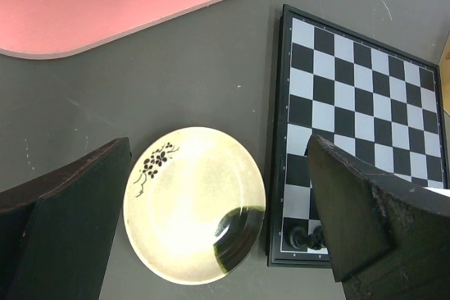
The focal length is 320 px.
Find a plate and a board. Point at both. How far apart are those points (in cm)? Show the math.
Plate: at (196, 197), depth ≈ 33.0 cm
Board: at (351, 90), depth ≈ 43.4 cm
Gap in the image plane ≈ 23.4 cm
Depth gap = 43.4 - 33.0 = 10.4 cm
Total distance = √(gap in the image plane² + depth gap²) = √(23.4² + 10.4²) = 25.6 cm
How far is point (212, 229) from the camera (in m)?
0.330
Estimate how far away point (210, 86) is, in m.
0.370
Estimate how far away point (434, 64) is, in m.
0.528
